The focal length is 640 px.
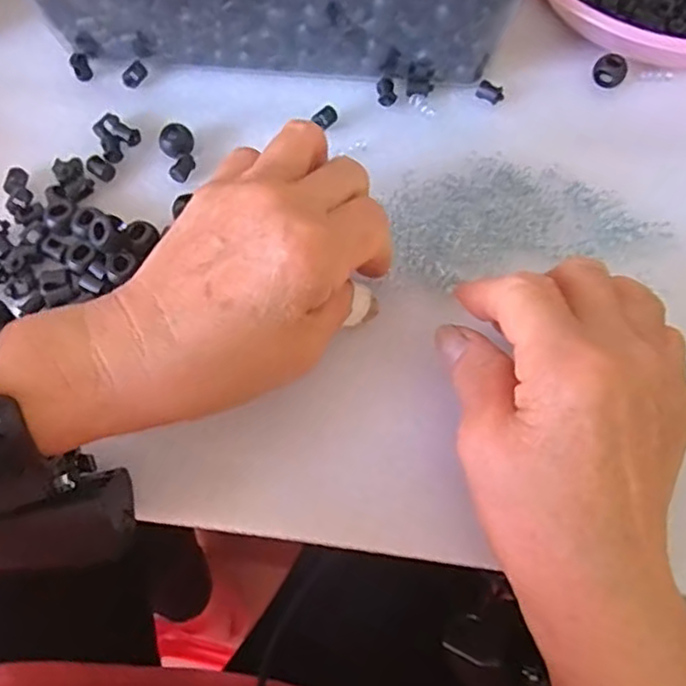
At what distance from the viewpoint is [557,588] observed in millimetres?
200

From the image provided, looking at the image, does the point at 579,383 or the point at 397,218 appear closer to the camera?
the point at 579,383

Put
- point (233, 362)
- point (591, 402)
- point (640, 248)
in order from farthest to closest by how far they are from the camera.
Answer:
point (640, 248) → point (233, 362) → point (591, 402)

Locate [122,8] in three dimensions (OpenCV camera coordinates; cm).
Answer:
(-11.6, -17.5, 33.5)

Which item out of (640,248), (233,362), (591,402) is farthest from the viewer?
(640,248)

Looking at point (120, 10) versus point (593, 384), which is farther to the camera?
point (120, 10)

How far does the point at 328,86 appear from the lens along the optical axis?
364 mm

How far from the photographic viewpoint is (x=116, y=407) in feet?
0.711

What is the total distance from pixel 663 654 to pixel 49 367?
0.702 ft

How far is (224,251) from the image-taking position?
0.738 feet

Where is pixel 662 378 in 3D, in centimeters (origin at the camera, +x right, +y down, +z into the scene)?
(10.5, 1.2, 20.9)

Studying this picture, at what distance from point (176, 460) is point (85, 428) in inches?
2.40

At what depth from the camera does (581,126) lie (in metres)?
0.349

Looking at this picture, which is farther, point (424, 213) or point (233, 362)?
point (424, 213)

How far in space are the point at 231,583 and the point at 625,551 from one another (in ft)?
2.446

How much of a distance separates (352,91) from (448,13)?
0.225 ft

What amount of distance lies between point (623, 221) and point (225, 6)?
0.227 meters

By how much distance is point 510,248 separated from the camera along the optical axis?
12.24 inches

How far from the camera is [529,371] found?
20.7 cm

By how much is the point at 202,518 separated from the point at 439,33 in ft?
0.861

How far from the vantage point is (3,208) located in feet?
1.063

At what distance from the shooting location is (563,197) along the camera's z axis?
32.3 cm

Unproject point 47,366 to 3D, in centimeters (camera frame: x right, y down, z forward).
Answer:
(-9.7, 0.8, 20.9)
